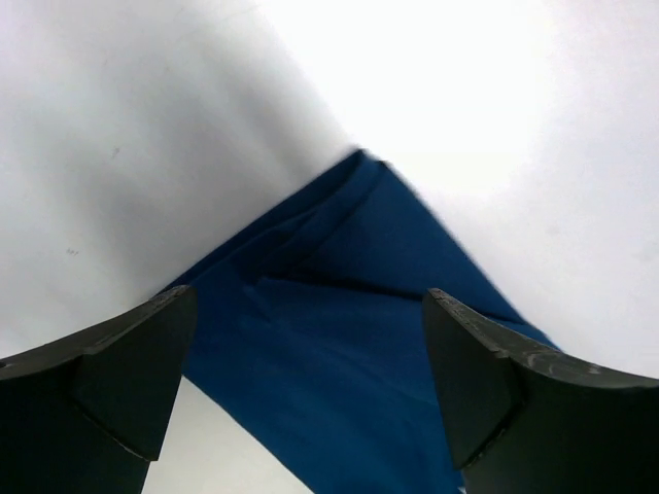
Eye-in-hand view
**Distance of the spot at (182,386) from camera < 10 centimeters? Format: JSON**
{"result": false}

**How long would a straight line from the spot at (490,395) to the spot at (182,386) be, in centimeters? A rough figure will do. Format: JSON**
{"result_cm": 22}

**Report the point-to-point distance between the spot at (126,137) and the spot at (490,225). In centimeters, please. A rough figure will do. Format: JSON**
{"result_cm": 20}

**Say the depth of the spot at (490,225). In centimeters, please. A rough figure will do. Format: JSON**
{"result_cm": 22}

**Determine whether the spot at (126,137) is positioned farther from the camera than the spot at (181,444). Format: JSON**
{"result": false}

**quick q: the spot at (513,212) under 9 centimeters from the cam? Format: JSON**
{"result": false}

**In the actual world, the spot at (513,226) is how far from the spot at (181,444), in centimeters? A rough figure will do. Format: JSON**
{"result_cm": 26}

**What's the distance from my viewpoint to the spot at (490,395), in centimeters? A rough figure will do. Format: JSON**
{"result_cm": 9}

